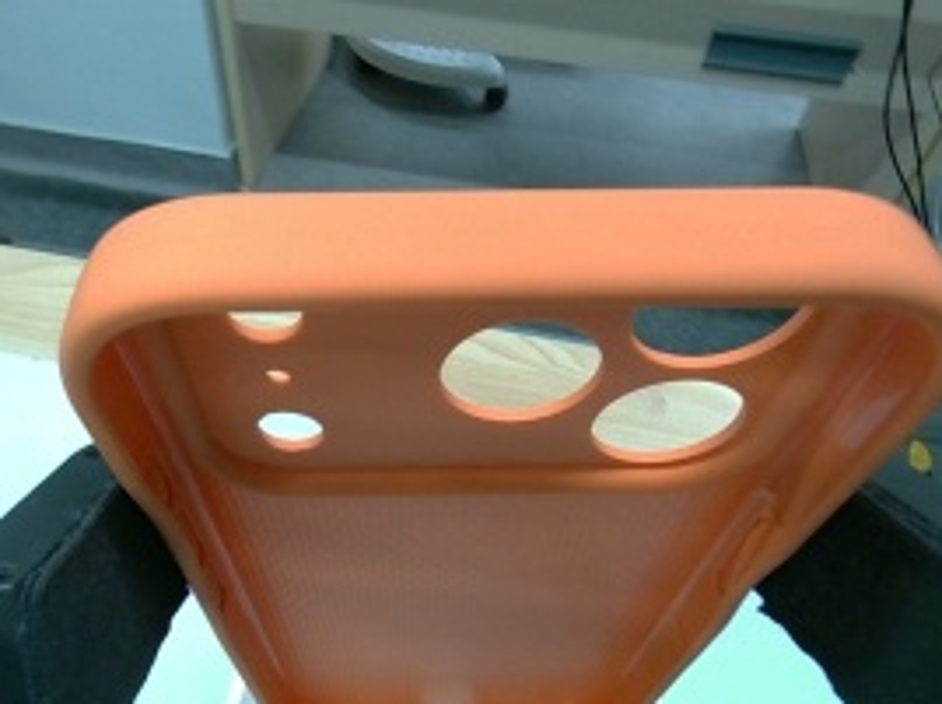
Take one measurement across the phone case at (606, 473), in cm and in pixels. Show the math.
Real span ≈ 7.0 cm
Opposite edges: (122, 479), (875, 471)
Span in pixels = √((875 − 122)² + (479 − 471)²) = 753 px
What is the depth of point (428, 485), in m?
0.084
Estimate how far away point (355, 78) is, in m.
1.804
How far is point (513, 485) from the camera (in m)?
0.084
